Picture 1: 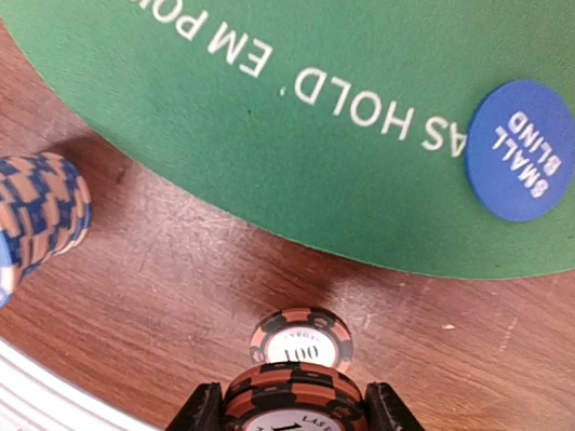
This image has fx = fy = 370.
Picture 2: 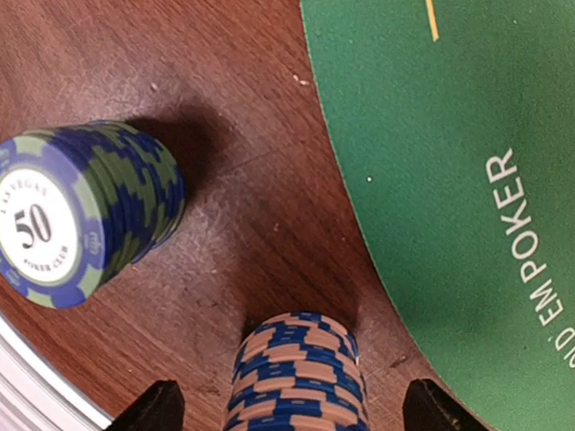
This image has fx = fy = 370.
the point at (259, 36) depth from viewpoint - 9.3 cm
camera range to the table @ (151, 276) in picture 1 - 13.1 cm
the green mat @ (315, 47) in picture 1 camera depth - 10.3 cm
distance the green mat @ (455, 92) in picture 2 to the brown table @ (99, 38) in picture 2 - 10.9 cm
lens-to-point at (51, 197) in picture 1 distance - 10.1 cm
